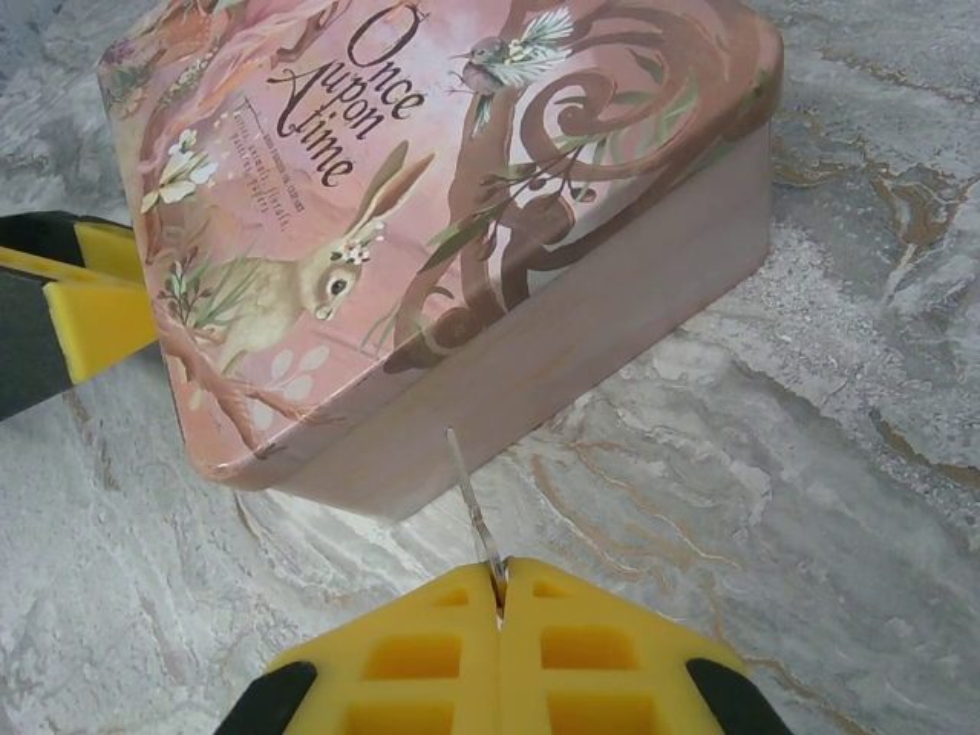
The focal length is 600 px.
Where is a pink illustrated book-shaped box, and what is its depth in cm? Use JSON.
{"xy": [420, 215], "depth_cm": 15.5}
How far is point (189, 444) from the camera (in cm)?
15.5
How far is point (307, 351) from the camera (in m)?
0.152
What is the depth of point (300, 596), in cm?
22.4
